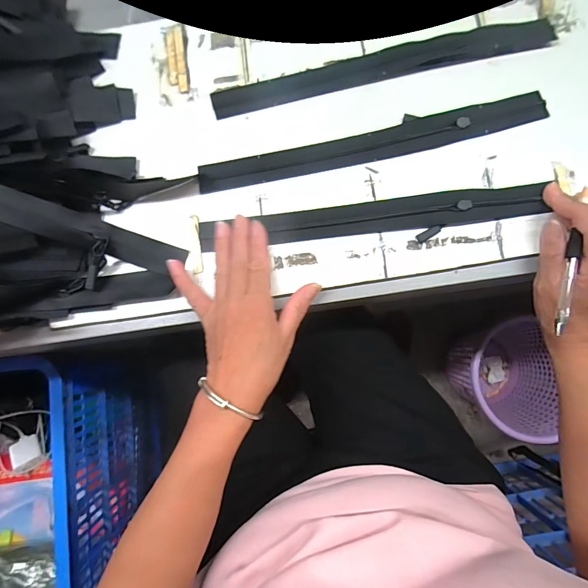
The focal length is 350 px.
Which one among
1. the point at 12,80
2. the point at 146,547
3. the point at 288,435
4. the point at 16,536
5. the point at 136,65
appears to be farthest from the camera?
the point at 16,536

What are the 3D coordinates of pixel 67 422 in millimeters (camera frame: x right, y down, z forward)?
(-324, 184, 498)

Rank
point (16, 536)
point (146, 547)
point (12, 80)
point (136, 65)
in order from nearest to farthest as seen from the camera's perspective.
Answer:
point (146, 547) → point (12, 80) → point (136, 65) → point (16, 536)

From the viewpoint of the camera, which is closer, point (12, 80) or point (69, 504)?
point (12, 80)

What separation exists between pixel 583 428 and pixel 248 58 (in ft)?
1.631

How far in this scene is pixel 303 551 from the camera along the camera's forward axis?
0.267 metres

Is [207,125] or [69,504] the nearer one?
[207,125]

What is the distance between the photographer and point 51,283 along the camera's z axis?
1.099 ft

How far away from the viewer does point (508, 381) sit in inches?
39.53

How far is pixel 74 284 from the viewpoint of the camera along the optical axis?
33.7cm

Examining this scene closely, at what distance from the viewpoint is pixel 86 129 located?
36.0cm

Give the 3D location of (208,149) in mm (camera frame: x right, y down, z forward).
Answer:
(-88, -148, 360)

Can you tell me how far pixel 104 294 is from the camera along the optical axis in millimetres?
344

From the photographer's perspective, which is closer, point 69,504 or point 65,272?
point 65,272

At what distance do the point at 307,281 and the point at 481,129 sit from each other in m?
0.228

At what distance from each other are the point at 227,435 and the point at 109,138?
0.322m

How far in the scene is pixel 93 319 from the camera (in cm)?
35.1

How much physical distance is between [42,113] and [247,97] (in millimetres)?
195

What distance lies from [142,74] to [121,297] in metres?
0.238

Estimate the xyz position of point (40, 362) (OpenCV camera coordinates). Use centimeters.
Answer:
(-35.4, 9.6, 48.6)

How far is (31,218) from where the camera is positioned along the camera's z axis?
31.4cm

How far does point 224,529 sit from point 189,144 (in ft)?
1.297

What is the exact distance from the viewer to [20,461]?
638 mm
